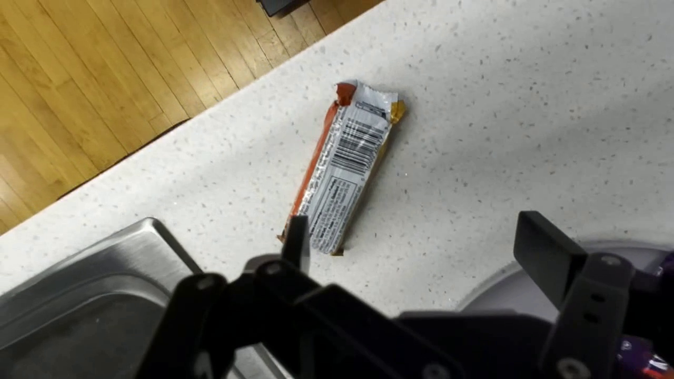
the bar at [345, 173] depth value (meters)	0.242
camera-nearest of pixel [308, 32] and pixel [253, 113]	pixel [253, 113]
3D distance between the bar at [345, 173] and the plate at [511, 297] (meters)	0.163
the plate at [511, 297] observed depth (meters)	0.290
